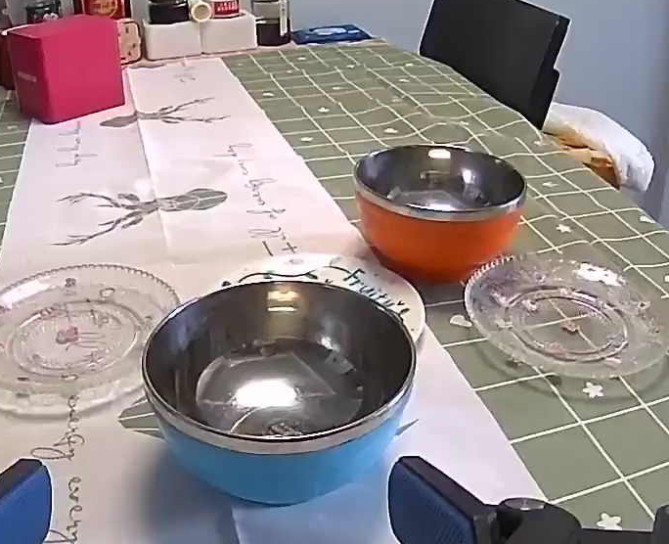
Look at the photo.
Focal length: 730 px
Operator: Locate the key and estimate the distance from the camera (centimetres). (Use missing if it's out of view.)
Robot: missing
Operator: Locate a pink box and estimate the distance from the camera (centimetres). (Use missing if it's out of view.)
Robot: (64, 66), 86.4 centimetres
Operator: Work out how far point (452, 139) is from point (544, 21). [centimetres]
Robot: ~23.6 centimetres
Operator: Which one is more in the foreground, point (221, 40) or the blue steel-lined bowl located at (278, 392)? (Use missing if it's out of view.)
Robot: The blue steel-lined bowl located at (278, 392)
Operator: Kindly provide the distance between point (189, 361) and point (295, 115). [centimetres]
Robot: ~58.0 centimetres
